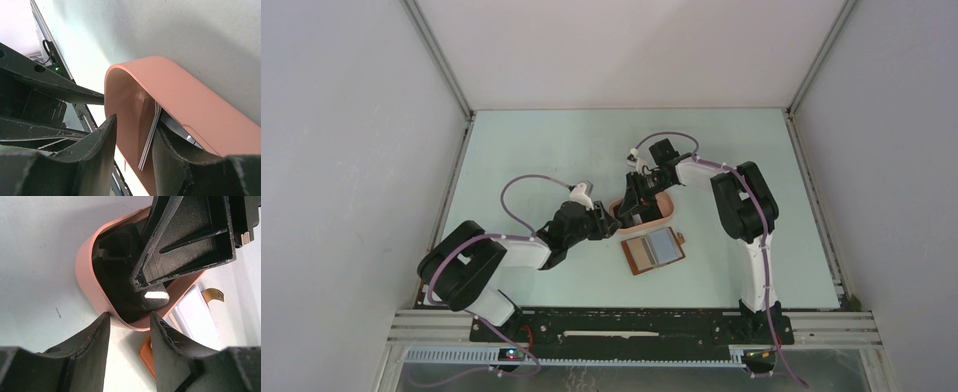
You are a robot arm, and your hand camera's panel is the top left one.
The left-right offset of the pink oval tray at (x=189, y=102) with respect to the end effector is 3cm right.
